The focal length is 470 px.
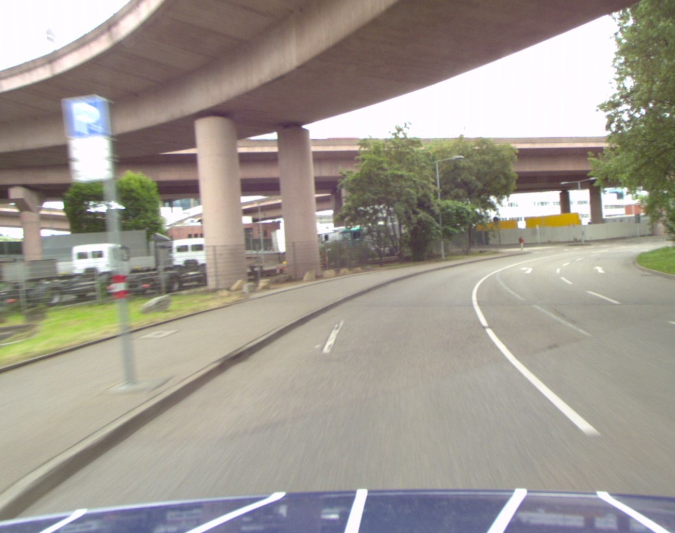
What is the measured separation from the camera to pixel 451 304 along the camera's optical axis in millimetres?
13011

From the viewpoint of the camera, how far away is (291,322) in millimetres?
10319

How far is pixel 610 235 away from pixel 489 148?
40.2 meters

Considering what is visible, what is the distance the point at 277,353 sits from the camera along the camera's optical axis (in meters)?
7.96

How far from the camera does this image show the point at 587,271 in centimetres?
2313

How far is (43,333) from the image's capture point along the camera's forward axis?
45.3 feet

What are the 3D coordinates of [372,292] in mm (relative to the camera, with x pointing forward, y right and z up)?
(17183, 1305, -916)

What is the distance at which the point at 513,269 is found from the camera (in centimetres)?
2682

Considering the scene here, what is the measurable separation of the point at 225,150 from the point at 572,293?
16992mm

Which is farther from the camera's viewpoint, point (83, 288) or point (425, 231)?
point (425, 231)

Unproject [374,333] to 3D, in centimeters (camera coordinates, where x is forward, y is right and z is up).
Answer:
(930, 75, -132)

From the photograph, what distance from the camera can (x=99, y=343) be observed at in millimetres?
8962

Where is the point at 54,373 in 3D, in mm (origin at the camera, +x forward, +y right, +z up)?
(6900, -3967, -1510)

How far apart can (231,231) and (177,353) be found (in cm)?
1621

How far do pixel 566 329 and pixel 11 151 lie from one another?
37.1 metres

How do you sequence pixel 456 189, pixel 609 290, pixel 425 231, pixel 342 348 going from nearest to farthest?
pixel 342 348, pixel 609 290, pixel 425 231, pixel 456 189

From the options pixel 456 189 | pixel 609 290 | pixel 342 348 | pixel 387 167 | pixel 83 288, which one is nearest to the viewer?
pixel 342 348

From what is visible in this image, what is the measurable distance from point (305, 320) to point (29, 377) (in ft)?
17.5

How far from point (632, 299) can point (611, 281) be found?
6236 millimetres

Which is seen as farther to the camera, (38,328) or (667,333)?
(38,328)

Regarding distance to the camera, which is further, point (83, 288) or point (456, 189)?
point (456, 189)

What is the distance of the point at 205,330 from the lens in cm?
988

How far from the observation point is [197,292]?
2313cm
